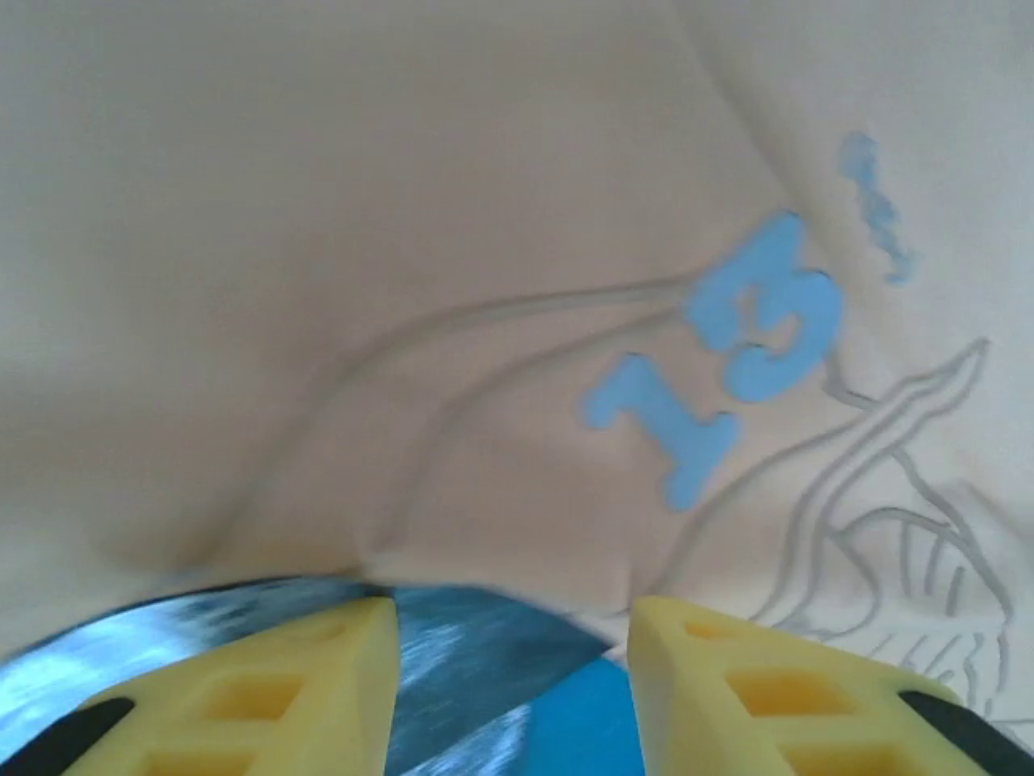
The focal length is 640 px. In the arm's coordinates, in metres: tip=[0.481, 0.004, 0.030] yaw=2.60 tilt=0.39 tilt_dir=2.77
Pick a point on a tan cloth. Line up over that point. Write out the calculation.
Tan cloth: pixel (340, 254)
Spot straight below the gripper: (491, 592)
Error right in the image ≈ -0.018 m
Error up in the image ≈ 0.055 m
Image right, in the arm's axes = (cos(yaw), sin(yaw)) = (cos(2.60), sin(2.60)) = (-0.857, 0.516)
Image up, in the arm's axes = (-sin(yaw), cos(yaw)) = (-0.516, -0.857)
Move = error right · image right + error up · image up = -0.018 · (-0.857, 0.516) + 0.055 · (-0.516, -0.857) = (-0.013, -0.056) m
Target = tip + move = (0.481, 0.004) + (-0.013, -0.056) = (0.468, -0.052) m
Distance to move = √((-0.013)² + (-0.056)²) = 0.057 m
Lined up to begin with (within 0.02 m)? 0.057 ≥ 0.02, so no
